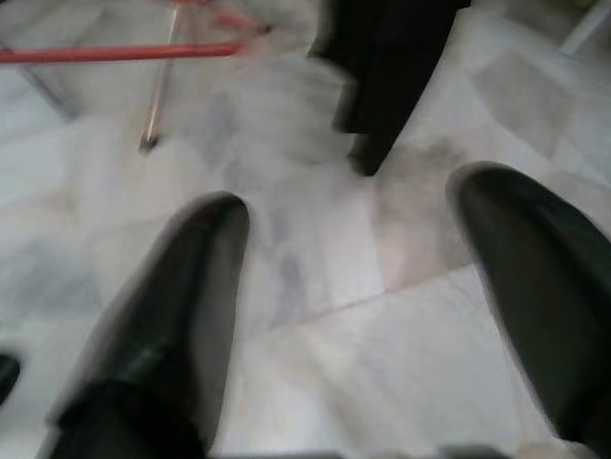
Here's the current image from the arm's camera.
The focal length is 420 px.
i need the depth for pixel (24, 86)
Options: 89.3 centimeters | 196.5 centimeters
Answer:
89.3 centimeters
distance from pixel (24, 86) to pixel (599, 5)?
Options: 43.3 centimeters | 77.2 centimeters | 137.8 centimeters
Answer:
137.8 centimeters
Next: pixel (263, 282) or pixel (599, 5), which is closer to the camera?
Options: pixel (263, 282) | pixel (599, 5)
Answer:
pixel (263, 282)
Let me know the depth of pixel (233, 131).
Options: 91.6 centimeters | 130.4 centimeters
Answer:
91.6 centimeters
